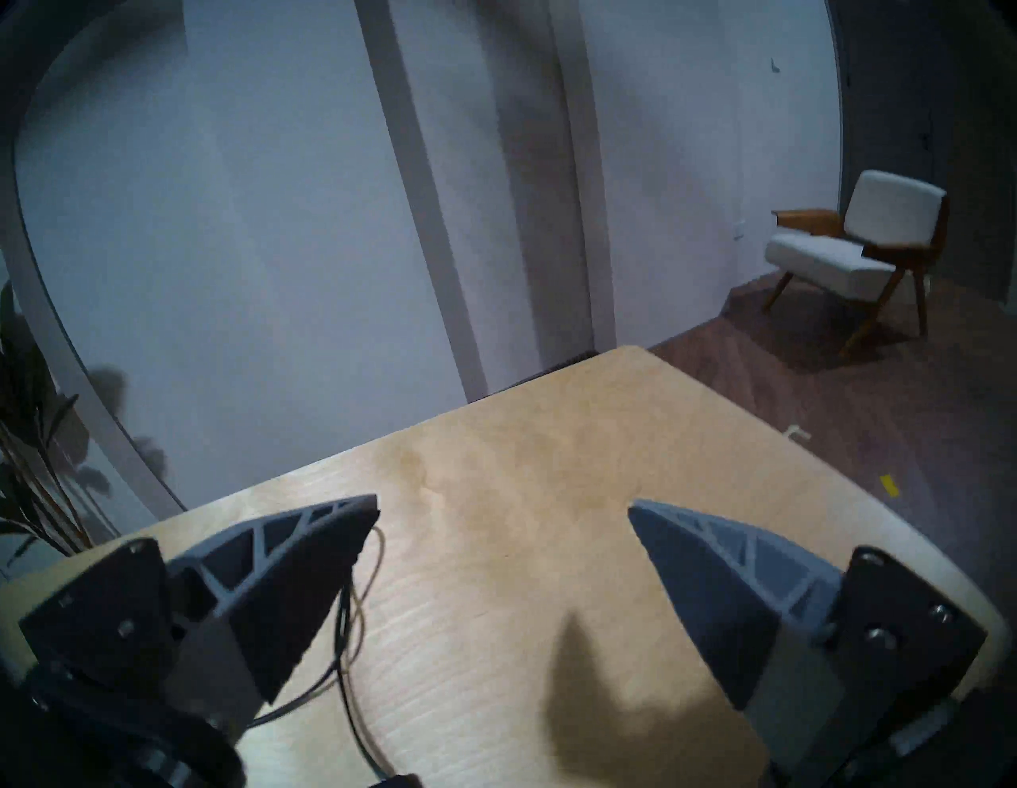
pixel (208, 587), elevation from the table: 22.7cm
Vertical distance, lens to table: 27.7cm
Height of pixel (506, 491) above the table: 0.0cm
